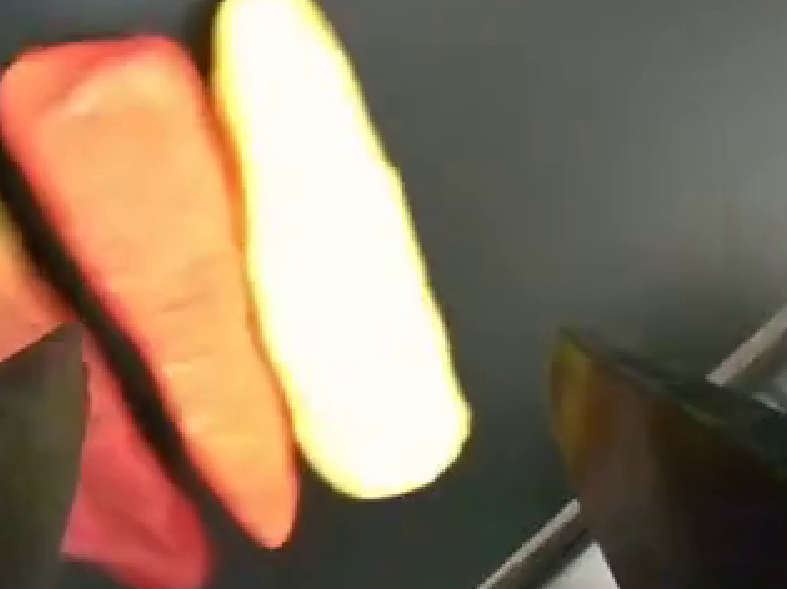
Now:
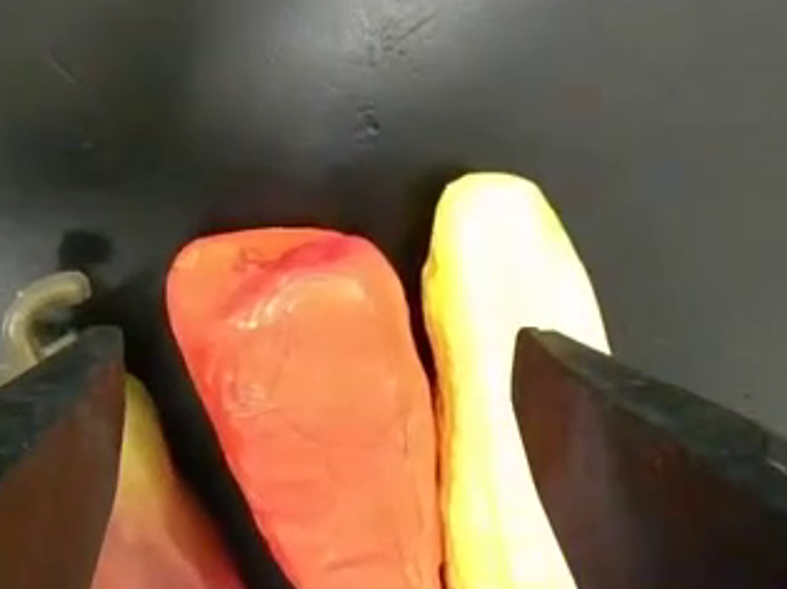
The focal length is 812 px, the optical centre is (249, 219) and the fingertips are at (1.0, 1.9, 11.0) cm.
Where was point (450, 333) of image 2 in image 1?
[232, 113]
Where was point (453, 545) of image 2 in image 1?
[253, 286]
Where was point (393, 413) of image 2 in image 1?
[190, 175]
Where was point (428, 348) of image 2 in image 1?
[218, 125]
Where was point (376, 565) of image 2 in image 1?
[194, 304]
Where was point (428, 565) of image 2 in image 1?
[237, 304]
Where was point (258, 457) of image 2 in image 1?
[86, 216]
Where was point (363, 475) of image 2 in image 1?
[172, 227]
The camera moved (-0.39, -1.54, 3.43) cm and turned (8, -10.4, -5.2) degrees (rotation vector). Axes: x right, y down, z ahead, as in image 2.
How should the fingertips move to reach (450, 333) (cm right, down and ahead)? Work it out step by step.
In image 1: (232, 113)
Lens distortion: small
With the camera's turn undone = (232, 113) rotated by (-8, 10.4, 5.2) degrees = (385, 232)
Shift in y = 232 − 333 = -101 px
Pixels from centre = 232 − 219 = 13 px
Depth = (focal length × move down − pixels from centre × move ahead) / shift = (812 × (-1.54) − 13 × 3.43) / (-101) = (-1250.48 − 44.59) / (-101) = -1295.07 / (-101) = 12.8 cm
Right of the camera = (x − centre x) × depth / focal length = (450 − 249) × 12.8 / 812 = 3.2 cm
Down from the camera = (y − centre y) × depth / focal length = (333 − 219) × 12.8 / 812 = 1.8 cm
Offset = (right, down, depth) − fingertips = (3.2, 1.8, 12.8) − (1.0, 1.9, 11.0) = (2.2, -0.1, 1.8) cm
Between the fingers? no
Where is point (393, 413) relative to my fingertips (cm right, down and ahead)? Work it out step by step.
In image 1: (190, 175)
Lens distortion: small
With the camera's turn undone = (190, 175) rotated by (-8, 10.4, 5.2) degrees = (337, 290)
Shift in y = 290 − 413 = -123 px
Pixels from centre = 290 − 219 = 71 px
Depth = (focal length × move down − pixels from centre × move ahead) / shift = (812 × (-1.54) − 71 × 3.43) / (-123) = (-1250.48 − 243.53) / (-123) = -1494.01 / (-123) = 12.1 cm
Right of the camera = (x − centre x) × depth / focal length = (393 − 249) × 12.1 / 812 = 2.1 cm
Down from the camera = (y − centre y) × depth / focal length = (413 − 219) × 12.1 / 812 = 2.9 cm
Offset = (right, down, depth) − fingertips = (2.1, 2.9, 12.1) − (1.0, 1.9, 11.0) = (1.1, 1.0, 1.1) cm
Between the fingers? maybe
